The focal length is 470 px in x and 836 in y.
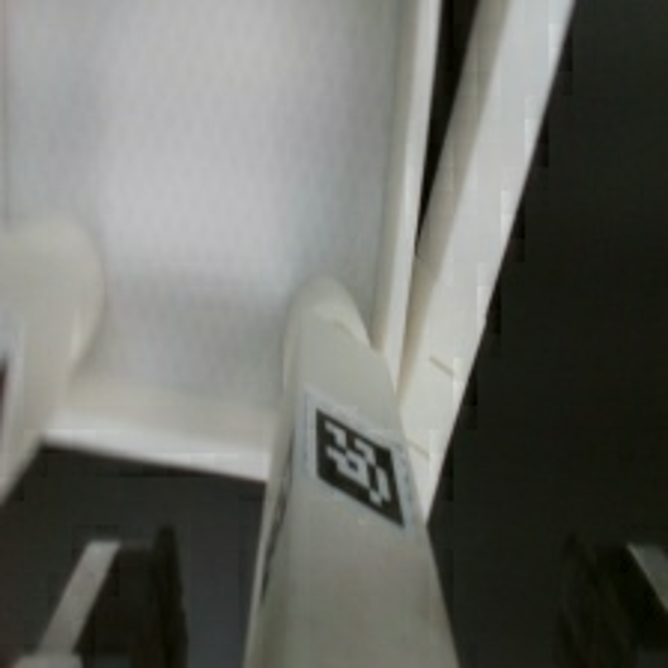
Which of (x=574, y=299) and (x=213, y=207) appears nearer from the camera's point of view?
(x=213, y=207)

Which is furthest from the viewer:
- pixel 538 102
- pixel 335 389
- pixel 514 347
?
pixel 514 347

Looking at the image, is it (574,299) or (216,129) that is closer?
(216,129)

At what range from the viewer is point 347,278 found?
0.192 metres

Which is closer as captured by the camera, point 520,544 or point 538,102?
point 538,102

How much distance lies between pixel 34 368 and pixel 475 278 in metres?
0.141

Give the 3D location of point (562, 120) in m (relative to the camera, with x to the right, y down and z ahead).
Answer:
(0.092, -0.048, 0.195)

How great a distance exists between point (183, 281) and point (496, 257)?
0.119 metres

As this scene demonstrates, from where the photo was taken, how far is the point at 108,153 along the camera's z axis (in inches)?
6.87

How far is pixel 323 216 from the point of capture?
0.613 ft

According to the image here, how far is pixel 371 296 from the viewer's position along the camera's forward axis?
0.637 feet

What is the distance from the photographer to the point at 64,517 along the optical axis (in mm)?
196

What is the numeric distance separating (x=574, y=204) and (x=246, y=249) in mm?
138

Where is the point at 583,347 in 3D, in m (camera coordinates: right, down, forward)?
(0.110, 0.005, 0.213)

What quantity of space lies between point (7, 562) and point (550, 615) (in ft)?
0.812

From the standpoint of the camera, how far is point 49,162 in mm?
173

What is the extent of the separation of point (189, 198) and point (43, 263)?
0.164 ft

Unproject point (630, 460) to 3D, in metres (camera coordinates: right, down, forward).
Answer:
(0.139, 0.035, 0.226)

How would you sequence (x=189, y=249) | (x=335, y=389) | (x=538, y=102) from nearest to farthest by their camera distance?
1. (x=335, y=389)
2. (x=538, y=102)
3. (x=189, y=249)

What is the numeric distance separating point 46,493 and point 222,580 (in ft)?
0.243

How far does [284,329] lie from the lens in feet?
0.626

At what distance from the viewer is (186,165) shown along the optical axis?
178mm

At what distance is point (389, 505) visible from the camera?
10.2 cm
